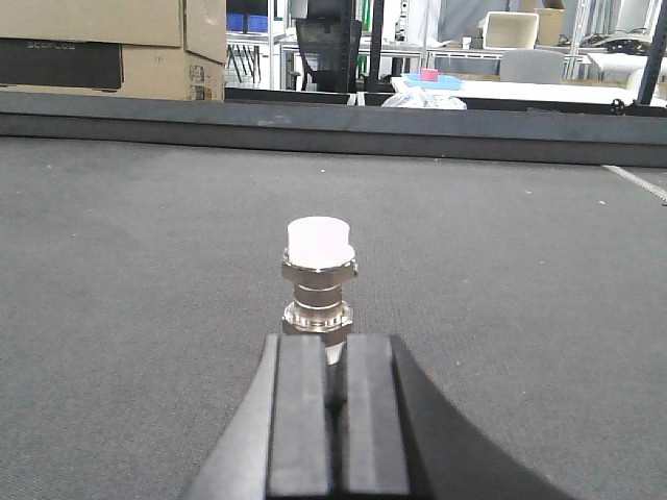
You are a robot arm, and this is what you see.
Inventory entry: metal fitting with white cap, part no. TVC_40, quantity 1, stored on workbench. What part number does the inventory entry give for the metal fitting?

TVC_40

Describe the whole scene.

A small metal fitting with a white top stands upright on a wide dark grey surface, with dark gripper fingers reaching in from the bottom of the view. Behind the surface there is a cardboard box on the left. Further back is a cluttered room with chairs, tables and assorted items.

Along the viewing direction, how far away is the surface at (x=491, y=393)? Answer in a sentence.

Looking through the camera, the surface at (x=491, y=393) is about 325 mm away.

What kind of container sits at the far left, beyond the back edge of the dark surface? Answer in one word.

Box

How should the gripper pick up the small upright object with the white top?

Grip it gently around its metal sides and lift straight up.

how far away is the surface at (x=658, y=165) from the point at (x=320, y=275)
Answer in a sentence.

The point at (x=320, y=275) and the surface at (x=658, y=165) sit about 856 mm from each other.

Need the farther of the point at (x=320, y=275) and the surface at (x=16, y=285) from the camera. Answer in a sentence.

Of the point at (x=320, y=275) and the surface at (x=16, y=285), the one with the larger depth is the surface at (x=16, y=285).

